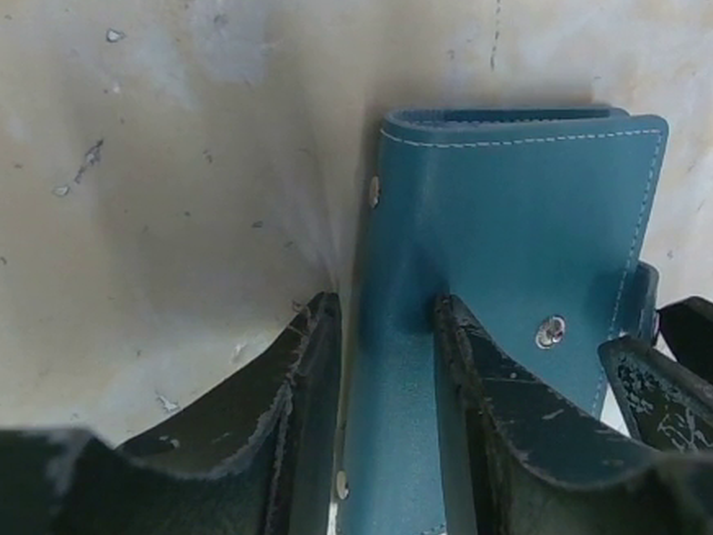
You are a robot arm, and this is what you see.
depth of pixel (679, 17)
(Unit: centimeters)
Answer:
17.4cm
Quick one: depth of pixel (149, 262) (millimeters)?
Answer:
128mm
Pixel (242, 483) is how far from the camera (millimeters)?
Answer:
58mm
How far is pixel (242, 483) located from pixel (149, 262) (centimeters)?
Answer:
7.8cm
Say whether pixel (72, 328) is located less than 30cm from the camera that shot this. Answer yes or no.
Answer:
Yes
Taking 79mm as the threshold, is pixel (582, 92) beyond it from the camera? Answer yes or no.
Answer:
Yes
